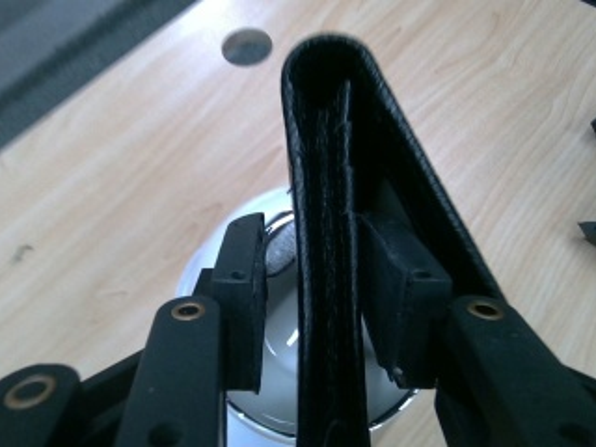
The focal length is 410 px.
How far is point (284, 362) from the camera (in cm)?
25.9
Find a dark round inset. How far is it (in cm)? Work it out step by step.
Position in the image: (248, 41)
Endpoints: (222, 47), (270, 47)
Size in the image = 270 - 222 = 48 px
True size ~ 4.7 cm
Depth = focal length * true size / size in the image = 410 * 4.7 / 48 = 40.1 cm
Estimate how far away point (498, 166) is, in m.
0.323
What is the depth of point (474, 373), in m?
0.061
